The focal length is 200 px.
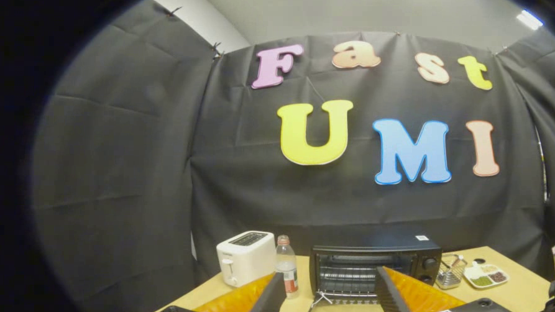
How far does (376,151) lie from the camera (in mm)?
768

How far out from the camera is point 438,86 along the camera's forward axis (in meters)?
0.721

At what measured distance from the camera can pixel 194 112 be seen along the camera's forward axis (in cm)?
107.4

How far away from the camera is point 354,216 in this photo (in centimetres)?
74.5

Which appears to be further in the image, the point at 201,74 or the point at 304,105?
the point at 201,74

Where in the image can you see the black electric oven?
(373,265)

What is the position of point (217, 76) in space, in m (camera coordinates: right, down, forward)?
(-0.429, -0.613, 1.205)

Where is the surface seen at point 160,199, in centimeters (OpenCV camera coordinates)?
(-56.4, 19.5, 80.3)

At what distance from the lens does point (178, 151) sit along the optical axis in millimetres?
947

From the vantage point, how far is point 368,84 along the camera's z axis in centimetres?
85.1

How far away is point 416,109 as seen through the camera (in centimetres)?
74.6

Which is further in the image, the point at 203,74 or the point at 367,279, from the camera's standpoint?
the point at 203,74

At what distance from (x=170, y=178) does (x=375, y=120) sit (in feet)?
3.302

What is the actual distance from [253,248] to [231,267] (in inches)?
3.98

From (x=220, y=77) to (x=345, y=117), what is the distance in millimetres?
881

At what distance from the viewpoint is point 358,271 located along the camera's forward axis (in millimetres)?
494

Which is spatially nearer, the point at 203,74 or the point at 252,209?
the point at 252,209

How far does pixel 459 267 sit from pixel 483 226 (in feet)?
1.592
